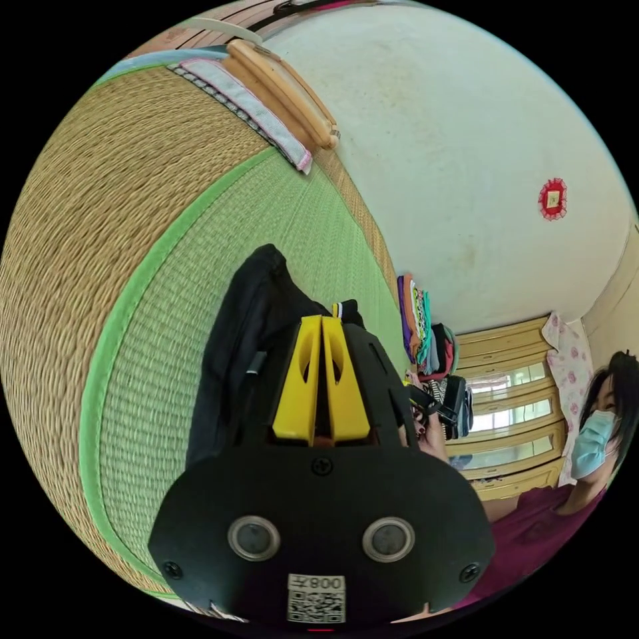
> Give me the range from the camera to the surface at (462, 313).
2086 mm
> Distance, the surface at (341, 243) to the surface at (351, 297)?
193 mm
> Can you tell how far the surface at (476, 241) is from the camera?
1158 mm
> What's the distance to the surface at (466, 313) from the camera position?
2075 mm
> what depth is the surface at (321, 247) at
478 mm
